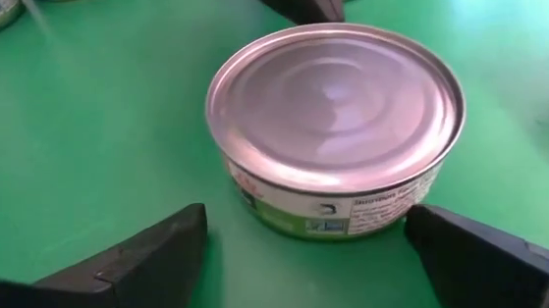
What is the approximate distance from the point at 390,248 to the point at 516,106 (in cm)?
10.3

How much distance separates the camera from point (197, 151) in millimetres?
148

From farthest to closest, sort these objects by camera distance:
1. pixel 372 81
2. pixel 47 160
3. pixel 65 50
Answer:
pixel 65 50 > pixel 47 160 > pixel 372 81

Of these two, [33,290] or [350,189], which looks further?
[350,189]

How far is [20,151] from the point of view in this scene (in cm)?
15.6

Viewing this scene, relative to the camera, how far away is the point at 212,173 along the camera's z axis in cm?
13.9

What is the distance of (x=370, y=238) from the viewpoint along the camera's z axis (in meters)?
0.11

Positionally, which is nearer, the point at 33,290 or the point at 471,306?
the point at 33,290

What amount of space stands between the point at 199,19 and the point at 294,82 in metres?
0.15

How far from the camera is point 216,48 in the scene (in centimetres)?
19.9

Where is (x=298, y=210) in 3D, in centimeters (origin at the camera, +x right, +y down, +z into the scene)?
(0.7, 1.7, 9.3)

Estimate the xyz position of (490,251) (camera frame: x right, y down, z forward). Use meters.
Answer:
(0.049, 0.022, 0.070)

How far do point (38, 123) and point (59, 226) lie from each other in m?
0.07

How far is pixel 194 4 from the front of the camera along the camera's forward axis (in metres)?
0.24

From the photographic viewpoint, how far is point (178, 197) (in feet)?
0.43

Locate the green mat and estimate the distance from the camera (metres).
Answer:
(81, 131), 0.162 metres

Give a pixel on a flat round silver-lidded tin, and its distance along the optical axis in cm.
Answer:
[335, 122], 9.4 cm

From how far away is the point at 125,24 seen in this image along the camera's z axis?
0.23 m

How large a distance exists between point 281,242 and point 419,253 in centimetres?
4.7
